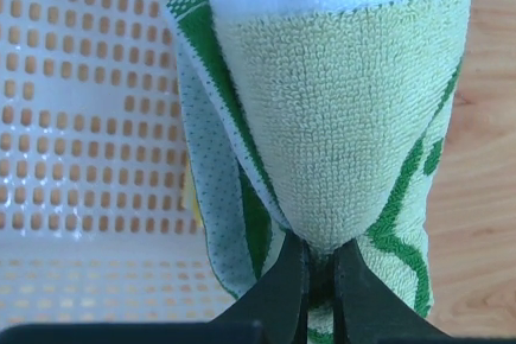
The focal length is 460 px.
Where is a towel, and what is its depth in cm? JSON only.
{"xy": [320, 55], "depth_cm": 9.4}
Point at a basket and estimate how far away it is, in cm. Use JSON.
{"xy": [67, 227], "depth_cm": 29.4}
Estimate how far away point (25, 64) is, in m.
0.28
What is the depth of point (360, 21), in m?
0.09
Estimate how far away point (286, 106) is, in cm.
10.1
